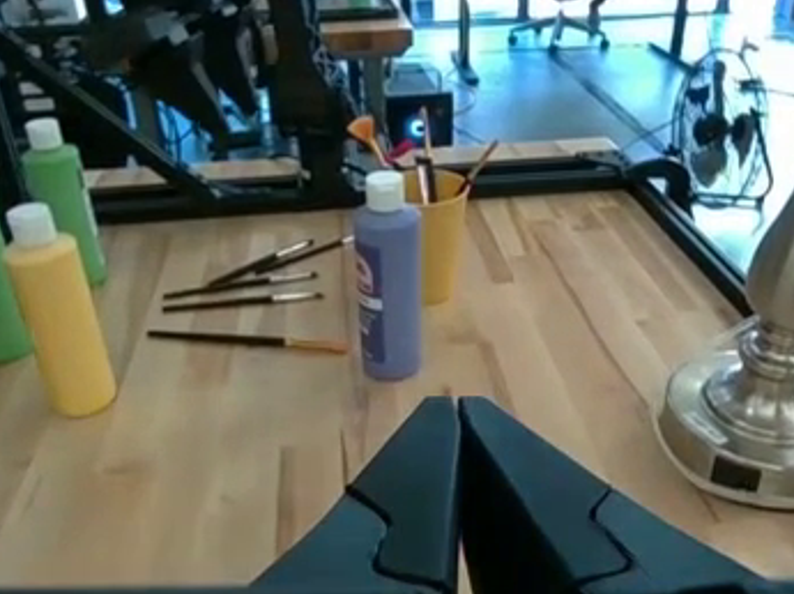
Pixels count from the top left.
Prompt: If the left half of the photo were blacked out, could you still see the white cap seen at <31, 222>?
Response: no

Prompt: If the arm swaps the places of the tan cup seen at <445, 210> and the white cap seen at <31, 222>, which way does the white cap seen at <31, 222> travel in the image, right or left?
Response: right

